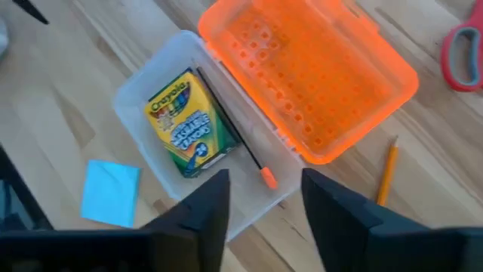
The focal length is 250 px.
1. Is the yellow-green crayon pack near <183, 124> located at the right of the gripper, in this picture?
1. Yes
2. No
2
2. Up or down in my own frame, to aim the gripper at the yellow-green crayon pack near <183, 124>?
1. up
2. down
2
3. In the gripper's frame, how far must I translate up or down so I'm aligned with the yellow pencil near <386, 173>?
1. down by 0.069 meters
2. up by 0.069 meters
1
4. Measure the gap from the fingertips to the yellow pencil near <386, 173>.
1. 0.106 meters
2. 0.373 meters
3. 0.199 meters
3
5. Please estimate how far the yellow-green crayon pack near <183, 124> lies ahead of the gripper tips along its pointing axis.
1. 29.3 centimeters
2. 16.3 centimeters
2
